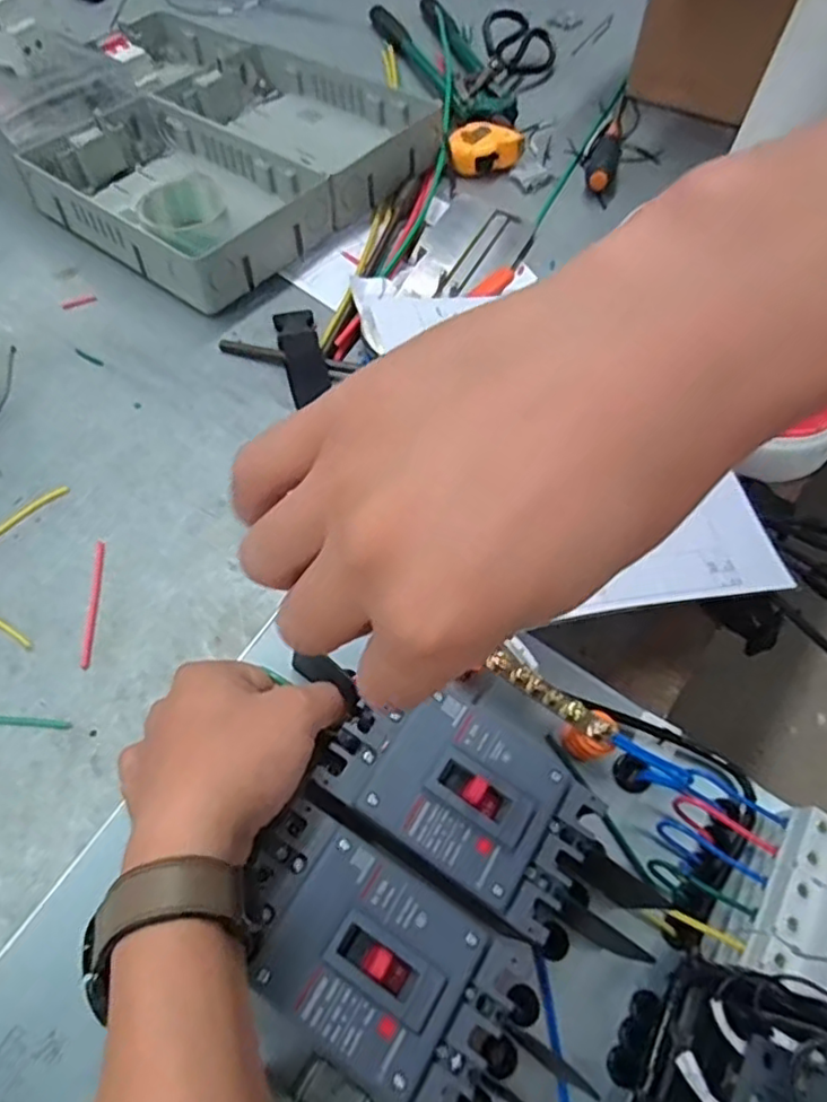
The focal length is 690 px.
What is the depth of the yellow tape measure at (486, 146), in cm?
77.4
